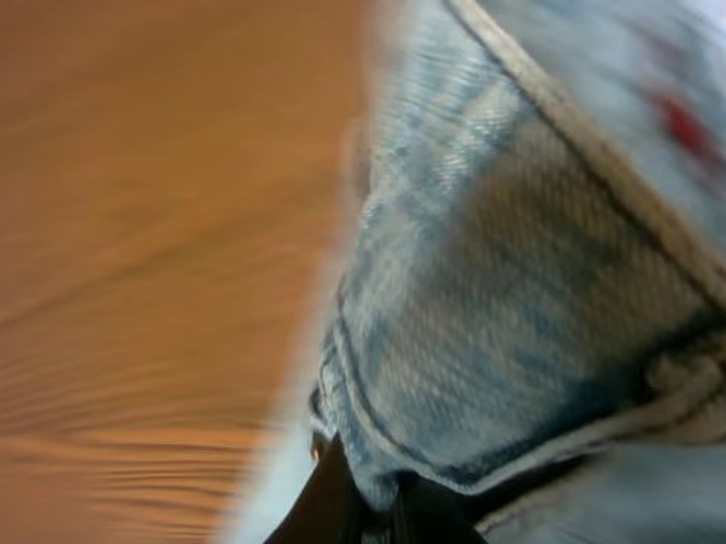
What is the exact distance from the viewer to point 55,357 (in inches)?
12.06

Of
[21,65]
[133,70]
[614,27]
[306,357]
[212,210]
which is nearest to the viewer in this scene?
[614,27]

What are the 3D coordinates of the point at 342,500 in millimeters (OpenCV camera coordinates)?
(-3, 29, 63)

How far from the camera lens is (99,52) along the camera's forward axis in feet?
0.970

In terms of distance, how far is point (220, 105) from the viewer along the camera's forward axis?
0.848 ft

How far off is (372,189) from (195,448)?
0.543ft

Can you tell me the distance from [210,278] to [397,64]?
14.1 cm

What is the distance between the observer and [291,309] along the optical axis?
0.785 ft

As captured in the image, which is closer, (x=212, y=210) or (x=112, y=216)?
(x=212, y=210)

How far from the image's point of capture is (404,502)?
0.062m

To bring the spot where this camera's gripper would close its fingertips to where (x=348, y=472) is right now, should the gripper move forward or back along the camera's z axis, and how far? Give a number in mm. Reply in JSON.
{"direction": "back", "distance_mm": 24}

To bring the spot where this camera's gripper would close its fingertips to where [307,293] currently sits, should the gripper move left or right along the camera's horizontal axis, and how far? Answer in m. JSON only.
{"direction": "left", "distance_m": 0.028}

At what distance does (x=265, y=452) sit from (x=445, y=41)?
0.209m

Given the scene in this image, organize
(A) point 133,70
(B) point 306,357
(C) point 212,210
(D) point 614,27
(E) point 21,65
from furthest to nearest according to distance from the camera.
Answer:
(E) point 21,65 > (A) point 133,70 > (C) point 212,210 > (B) point 306,357 > (D) point 614,27

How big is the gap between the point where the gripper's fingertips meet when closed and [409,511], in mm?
35

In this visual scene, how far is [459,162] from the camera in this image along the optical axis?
196 mm

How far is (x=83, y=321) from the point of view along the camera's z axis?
29.7 centimetres

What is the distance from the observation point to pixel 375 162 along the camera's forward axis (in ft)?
0.724

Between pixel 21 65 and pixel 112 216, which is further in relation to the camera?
pixel 21 65

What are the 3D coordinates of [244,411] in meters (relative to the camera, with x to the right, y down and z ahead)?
(-0.060, 0.071, 0.249)

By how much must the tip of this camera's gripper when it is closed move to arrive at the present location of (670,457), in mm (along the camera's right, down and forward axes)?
(104, 29, 70)

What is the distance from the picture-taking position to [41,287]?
1.025ft

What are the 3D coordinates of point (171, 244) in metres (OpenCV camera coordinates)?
(-0.104, -0.015, 0.270)

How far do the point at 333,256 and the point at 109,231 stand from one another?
14.8cm

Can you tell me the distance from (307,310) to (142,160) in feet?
0.443

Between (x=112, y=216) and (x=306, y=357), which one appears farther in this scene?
(x=112, y=216)

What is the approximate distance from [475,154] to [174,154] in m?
0.168
